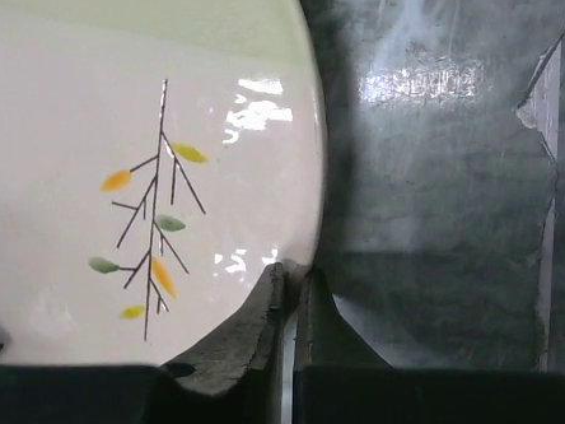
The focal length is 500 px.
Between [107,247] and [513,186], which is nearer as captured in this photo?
[513,186]

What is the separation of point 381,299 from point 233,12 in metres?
0.093

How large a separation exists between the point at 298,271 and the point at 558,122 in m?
0.082

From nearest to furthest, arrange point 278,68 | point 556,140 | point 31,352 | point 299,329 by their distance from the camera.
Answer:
point 299,329, point 556,140, point 278,68, point 31,352

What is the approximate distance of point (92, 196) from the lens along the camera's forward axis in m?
0.181

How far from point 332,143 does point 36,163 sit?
11.5 centimetres

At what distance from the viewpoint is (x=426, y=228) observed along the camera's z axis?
137 mm

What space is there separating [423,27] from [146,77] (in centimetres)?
8.5

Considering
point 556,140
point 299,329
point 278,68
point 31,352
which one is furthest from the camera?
point 31,352

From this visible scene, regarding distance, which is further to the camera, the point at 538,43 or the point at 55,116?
the point at 55,116

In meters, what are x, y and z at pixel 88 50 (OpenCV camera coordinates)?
(-0.063, -0.053, 0.167)

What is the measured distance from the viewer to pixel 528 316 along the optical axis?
12.9cm

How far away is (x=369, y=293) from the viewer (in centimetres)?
14.9

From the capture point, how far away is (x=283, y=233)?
152 millimetres

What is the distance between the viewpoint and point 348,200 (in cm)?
14.6

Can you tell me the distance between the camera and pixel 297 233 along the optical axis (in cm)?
15.1

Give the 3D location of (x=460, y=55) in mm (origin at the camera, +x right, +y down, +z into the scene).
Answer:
(45, -39, 123)

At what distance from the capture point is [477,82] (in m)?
0.123

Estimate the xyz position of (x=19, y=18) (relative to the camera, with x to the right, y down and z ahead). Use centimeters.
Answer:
(-9.0, -6.6, 17.7)

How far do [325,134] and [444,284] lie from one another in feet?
0.178

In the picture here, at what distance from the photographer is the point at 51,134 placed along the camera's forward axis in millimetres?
183

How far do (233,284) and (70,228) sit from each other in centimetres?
7.0

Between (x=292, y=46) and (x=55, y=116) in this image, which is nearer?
(x=292, y=46)
